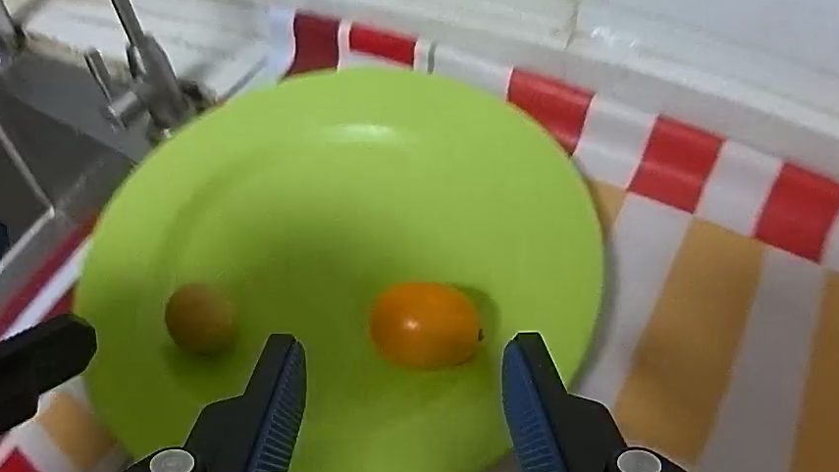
Scanning the photo from the right edge inward, does the orange kumquat at column 426, row 324 show up later than the small brownish-yellow fruit at column 200, row 316?
[A] yes
[B] no
Answer:
[B] no
Taking horizontal pixel position as a number rising toward the right, does the small brownish-yellow fruit at column 200, row 316 score lower than the orange kumquat at column 426, row 324?
[A] yes
[B] no
Answer:
[A] yes
